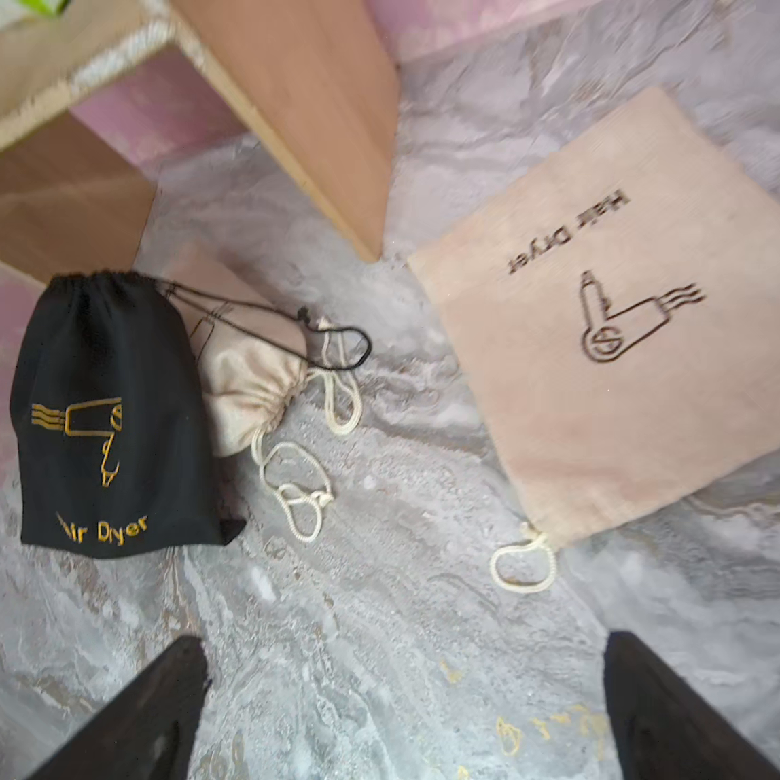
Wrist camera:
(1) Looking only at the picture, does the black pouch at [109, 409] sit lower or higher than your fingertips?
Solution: higher
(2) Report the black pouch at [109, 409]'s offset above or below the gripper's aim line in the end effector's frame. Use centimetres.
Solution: down 7.5
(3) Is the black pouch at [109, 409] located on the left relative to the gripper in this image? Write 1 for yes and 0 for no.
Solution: 1
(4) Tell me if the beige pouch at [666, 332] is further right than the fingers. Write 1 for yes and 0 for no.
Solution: 1
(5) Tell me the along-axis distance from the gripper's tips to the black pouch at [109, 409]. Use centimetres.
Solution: 24.7
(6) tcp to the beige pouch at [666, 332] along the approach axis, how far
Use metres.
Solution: 0.205
